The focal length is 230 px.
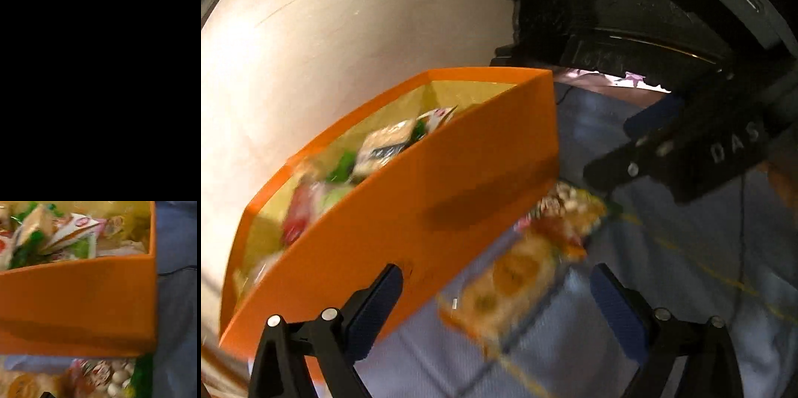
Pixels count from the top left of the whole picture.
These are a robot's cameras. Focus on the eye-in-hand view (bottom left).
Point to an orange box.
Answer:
(40, 303)

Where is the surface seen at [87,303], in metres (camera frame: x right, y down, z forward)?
(-0.007, 0.002, 0.142)

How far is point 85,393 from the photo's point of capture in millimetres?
173

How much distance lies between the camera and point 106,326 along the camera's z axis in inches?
6.29

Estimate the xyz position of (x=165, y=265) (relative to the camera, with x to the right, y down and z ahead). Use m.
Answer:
(0.079, -0.042, 0.263)

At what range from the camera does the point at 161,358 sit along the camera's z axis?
7.48 inches

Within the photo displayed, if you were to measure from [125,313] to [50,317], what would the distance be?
0.053 m

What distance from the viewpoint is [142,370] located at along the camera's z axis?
175mm

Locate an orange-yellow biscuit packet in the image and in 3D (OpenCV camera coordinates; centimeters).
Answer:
[17,387], at (-7.6, 7.7, 18.5)

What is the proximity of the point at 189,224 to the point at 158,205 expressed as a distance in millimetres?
59

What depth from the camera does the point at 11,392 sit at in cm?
18.4

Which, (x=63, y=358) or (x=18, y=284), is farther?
(x=63, y=358)

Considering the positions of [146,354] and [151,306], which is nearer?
[151,306]

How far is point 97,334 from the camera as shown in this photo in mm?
170

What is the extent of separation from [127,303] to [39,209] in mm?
164

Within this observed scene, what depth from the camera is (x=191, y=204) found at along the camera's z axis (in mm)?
302

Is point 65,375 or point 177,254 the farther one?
point 177,254

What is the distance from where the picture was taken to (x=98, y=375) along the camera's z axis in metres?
0.180

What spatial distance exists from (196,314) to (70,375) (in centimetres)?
13.6
